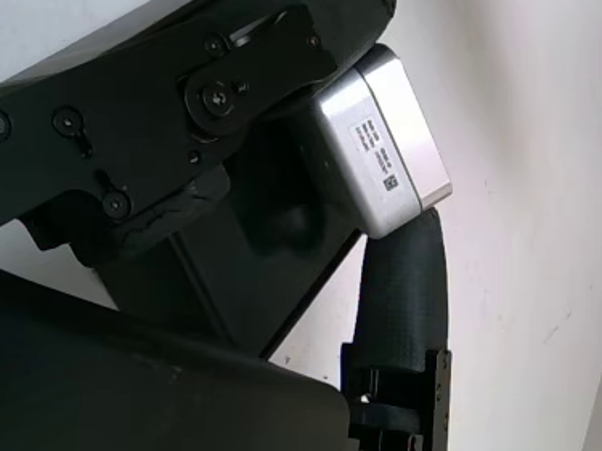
Pick the nearer of the spot at pixel (187,273) and the spot at pixel (111,353).
(A) the spot at pixel (187,273) (B) the spot at pixel (111,353)
Answer:
B
how far away is the spot at pixel (464,162) from the camera in this shot
(A) 73.4 centimetres (B) 144.2 centimetres (C) 37.4 centimetres
Answer:
C
The spot at pixel (440,82) and the spot at pixel (586,259): which is further from the camera?
(A) the spot at pixel (440,82) (B) the spot at pixel (586,259)
Answer:
B
Of the two, the spot at pixel (167,0) and the spot at pixel (347,310), which is closest to the camera?
(A) the spot at pixel (167,0) (B) the spot at pixel (347,310)
Answer:
A
how far is it the spot at pixel (440,82) to the spot at pixel (167,0)
(A) 21.9 centimetres (B) 45.1 centimetres (C) 93.0 centimetres
Answer:
A
